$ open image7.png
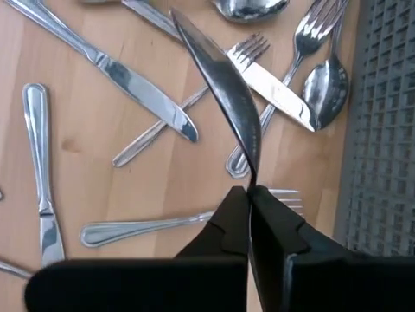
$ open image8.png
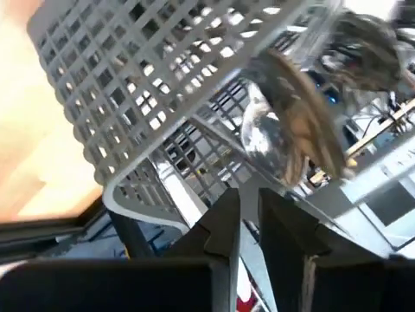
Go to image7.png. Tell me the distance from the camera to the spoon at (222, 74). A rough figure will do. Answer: Maybe 103 mm.
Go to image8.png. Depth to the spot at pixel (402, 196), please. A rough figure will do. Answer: Depth: 3217 mm.
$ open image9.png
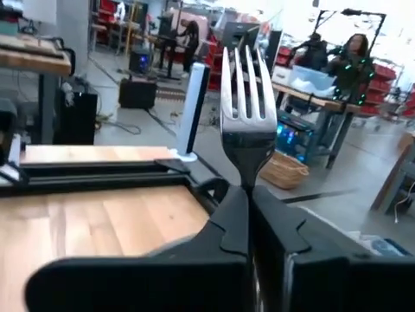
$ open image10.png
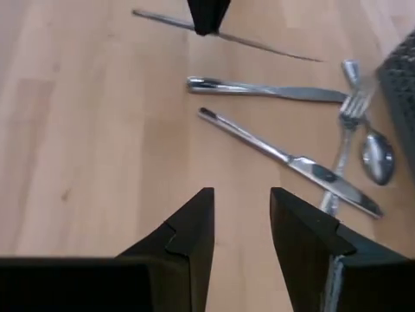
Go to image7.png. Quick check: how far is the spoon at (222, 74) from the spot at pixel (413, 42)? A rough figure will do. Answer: ~175 mm
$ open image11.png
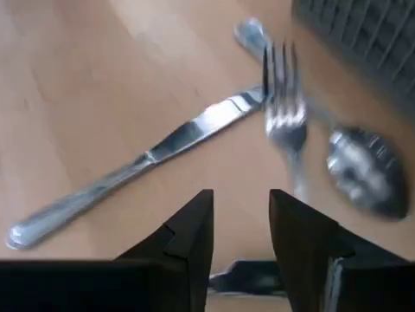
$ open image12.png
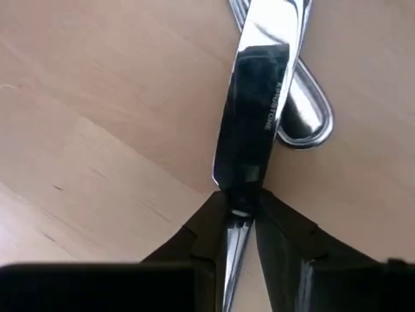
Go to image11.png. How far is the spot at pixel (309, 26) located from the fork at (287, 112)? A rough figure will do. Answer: I get 80 mm.
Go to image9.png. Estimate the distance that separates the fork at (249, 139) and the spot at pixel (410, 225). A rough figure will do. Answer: Best guess: 3074 mm.
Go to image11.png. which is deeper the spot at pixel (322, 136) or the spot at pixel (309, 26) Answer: That would be the spot at pixel (309, 26).
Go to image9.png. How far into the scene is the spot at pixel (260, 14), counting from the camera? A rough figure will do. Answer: It's about 4339 mm away.
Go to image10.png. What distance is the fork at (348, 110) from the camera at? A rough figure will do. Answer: Maybe 344 mm.
